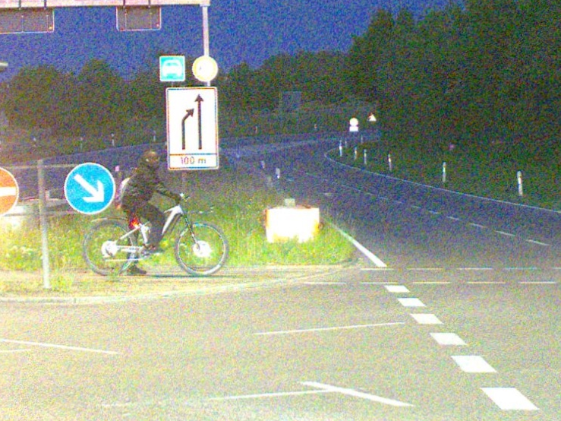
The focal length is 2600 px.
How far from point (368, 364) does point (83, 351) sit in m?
2.75

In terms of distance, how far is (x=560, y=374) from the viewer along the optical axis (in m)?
19.3

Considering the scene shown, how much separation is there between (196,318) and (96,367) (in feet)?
19.2

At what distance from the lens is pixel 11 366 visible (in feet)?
65.7

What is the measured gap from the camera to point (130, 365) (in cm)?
2016

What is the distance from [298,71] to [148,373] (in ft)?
146

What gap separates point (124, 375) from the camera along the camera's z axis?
19.2 meters

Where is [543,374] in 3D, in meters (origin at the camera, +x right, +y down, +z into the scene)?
(1.95, 1.20, 19.36)

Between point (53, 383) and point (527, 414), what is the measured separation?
3839 millimetres

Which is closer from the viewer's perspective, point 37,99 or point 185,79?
point 37,99

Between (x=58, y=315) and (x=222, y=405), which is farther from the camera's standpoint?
(x=58, y=315)

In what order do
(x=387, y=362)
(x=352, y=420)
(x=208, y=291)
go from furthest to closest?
(x=208, y=291) > (x=387, y=362) > (x=352, y=420)

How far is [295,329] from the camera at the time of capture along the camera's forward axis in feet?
78.8

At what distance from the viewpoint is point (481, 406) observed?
16.8m

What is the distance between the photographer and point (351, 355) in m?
21.0

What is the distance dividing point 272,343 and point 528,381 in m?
4.14

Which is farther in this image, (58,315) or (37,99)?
(37,99)

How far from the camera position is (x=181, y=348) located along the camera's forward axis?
2187 centimetres

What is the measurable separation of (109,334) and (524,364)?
4.82 meters

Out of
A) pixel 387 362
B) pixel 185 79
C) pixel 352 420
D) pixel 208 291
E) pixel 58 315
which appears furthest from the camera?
pixel 185 79

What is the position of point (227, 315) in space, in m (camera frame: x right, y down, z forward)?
(-0.53, 1.05, 26.20)

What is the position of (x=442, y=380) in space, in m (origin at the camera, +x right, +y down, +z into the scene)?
(1.16, 1.21, 18.66)

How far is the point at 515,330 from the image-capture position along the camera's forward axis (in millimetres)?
23994
